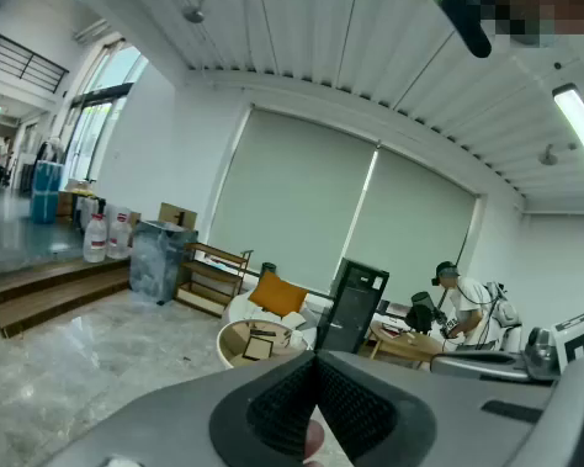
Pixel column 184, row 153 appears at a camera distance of 2.19 m.
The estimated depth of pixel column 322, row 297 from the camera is 2.31 m.
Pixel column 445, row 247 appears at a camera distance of 2.08 m.
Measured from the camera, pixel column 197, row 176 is 2.18 m away.
